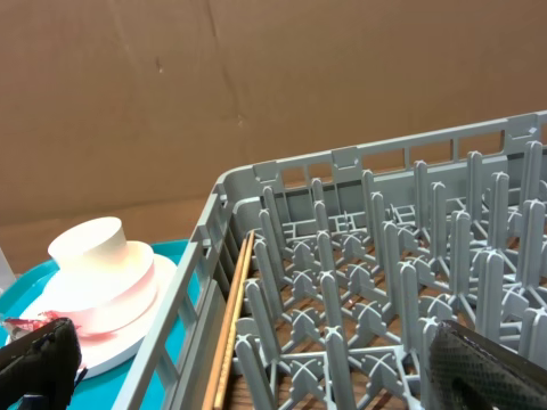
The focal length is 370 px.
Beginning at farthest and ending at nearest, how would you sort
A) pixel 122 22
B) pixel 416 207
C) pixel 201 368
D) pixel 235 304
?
1. pixel 122 22
2. pixel 416 207
3. pixel 235 304
4. pixel 201 368

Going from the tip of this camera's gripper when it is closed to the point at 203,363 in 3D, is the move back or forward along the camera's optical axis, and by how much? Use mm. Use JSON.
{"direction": "forward", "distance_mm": 181}

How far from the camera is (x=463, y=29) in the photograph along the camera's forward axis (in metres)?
0.50

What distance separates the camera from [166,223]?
23.61 inches

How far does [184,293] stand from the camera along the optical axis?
0.27 m

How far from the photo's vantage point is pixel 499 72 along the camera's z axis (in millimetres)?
517

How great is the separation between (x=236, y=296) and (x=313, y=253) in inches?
4.33

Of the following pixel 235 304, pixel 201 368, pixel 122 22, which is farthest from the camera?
pixel 122 22

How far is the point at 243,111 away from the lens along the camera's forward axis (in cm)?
58.3

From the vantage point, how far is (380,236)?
0.40 metres

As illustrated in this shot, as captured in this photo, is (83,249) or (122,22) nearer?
(83,249)

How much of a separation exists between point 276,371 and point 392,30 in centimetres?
45.7

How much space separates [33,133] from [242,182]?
0.46m

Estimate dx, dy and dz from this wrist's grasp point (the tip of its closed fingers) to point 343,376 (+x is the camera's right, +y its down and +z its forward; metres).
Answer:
(0.049, 0.073, 0.139)

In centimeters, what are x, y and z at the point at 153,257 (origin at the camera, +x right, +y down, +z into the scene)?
(-13.1, 5.8, 39.6)

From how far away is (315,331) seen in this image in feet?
1.02

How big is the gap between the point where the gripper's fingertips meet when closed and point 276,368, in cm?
21.5

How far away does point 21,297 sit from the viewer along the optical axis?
47.0 centimetres

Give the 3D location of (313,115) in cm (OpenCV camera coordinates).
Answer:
(6.2, -13.8, 57.4)

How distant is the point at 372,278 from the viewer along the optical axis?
348 millimetres

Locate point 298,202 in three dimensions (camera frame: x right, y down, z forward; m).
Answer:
(0.030, -0.004, 0.465)

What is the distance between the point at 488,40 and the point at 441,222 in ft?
1.01

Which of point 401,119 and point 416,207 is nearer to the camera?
point 416,207

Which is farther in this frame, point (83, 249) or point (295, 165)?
point (295, 165)

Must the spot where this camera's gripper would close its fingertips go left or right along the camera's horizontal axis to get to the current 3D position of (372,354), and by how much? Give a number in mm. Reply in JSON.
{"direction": "right", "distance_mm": 79}

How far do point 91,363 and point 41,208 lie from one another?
20.60 inches

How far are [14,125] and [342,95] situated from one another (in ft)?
1.92
